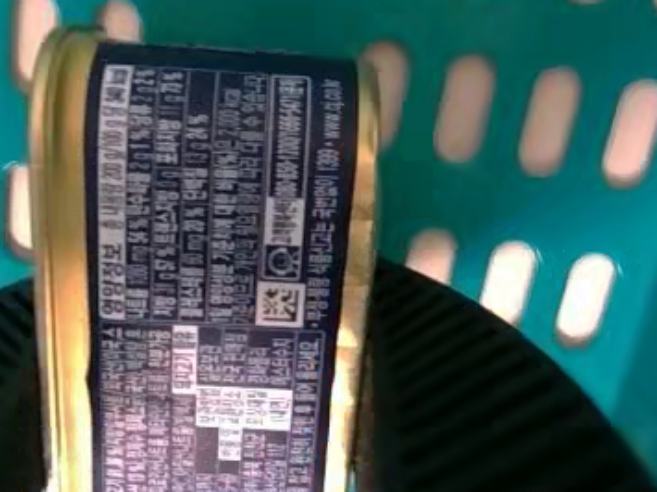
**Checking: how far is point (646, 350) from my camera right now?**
About 169 millimetres.

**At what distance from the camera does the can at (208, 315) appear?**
About 105 millimetres.

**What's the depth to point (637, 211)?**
About 165 millimetres.

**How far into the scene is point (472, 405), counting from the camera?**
About 96 millimetres.

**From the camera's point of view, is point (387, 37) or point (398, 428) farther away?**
Point (387, 37).

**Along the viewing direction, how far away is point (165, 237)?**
About 102 millimetres.

